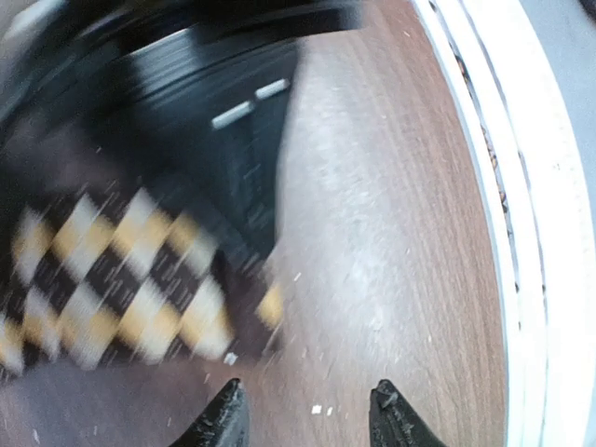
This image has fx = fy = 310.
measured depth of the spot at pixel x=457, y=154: 16.0 centimeters
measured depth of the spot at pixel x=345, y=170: 14.5 centimeters
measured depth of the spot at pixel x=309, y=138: 14.1 centimeters
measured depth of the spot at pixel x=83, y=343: 10.9 centimeters
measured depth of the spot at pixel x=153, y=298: 12.0 centimeters
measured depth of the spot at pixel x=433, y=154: 15.6 centimeters
